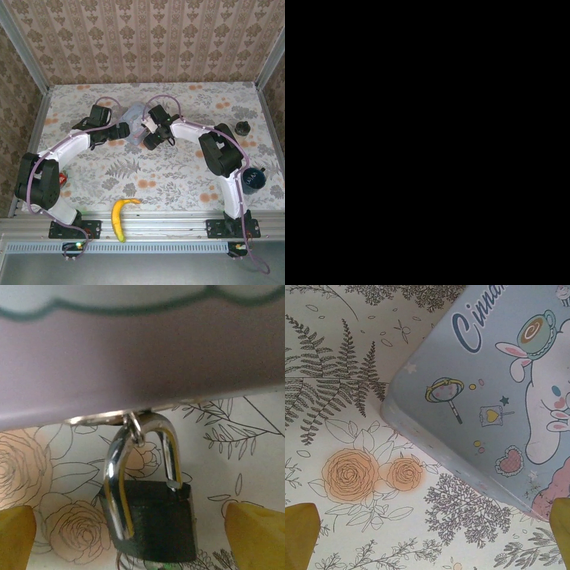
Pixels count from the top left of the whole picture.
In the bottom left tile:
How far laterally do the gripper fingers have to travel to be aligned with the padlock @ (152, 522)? Right by 0.007 meters
